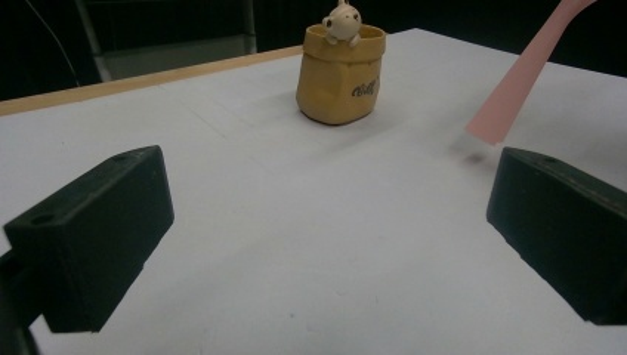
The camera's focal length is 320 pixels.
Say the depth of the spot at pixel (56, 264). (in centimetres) 5.3 cm
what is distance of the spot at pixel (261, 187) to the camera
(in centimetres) 23.0 cm
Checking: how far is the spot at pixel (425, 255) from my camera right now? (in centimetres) 18.6 cm
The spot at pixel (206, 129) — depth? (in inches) 11.5 in
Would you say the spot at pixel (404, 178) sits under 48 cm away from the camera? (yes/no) yes
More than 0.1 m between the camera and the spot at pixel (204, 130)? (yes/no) yes
